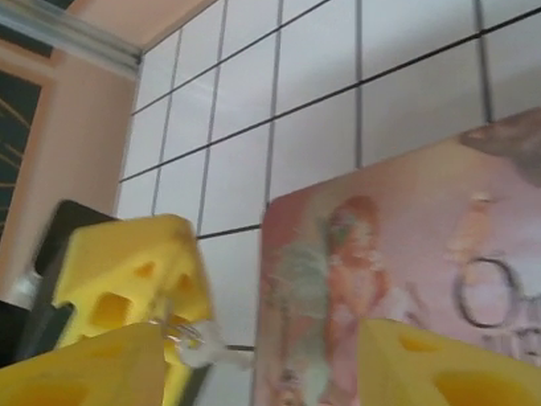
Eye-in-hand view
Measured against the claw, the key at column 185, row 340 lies left.
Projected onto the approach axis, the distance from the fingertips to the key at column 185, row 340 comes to 4.1 centimeters.
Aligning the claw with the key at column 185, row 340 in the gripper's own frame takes 2.0 centimeters to the left and 4.1 centimeters down.
